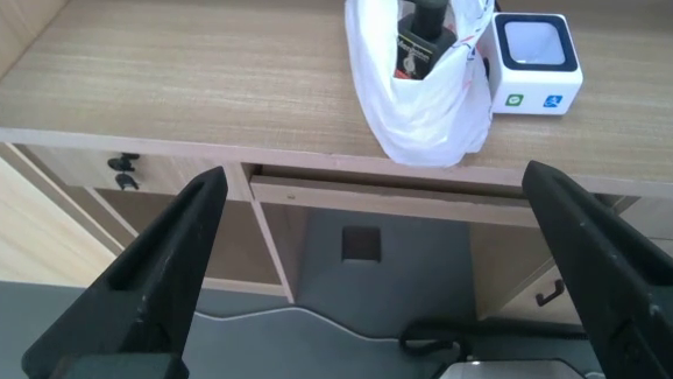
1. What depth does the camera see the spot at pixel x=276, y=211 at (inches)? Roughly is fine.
Depth: 28 inches.
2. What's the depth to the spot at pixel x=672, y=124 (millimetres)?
About 474 millimetres from the camera.
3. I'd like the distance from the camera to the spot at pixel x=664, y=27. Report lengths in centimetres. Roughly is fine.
Approximately 59 centimetres.
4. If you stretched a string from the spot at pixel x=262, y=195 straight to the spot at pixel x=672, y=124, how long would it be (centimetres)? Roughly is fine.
Around 55 centimetres, point to point.
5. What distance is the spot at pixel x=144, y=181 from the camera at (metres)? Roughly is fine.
Maybe 0.52 metres.
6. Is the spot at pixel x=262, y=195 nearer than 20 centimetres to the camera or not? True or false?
False.
